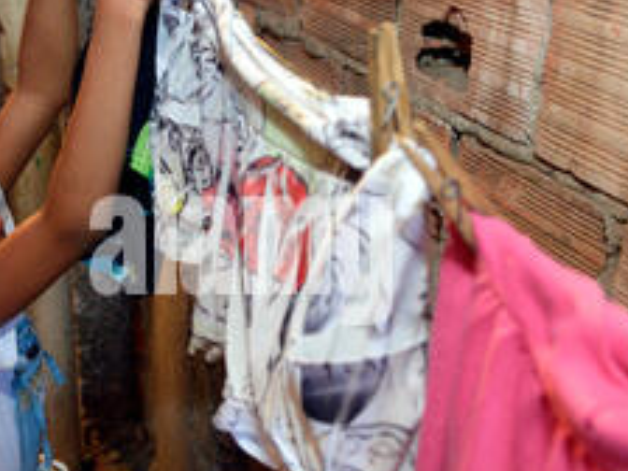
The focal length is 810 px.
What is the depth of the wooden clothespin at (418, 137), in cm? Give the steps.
Opposite edges: (371, 38), (475, 246)
True size ≈ 18.6 cm
Size in pixels = √((475 − 371)² + (246 − 38)²) = 233 px
Depth = focal length × true size ÷ size in pixels = 810 × 18.6 ÷ 233 = 64.7 cm
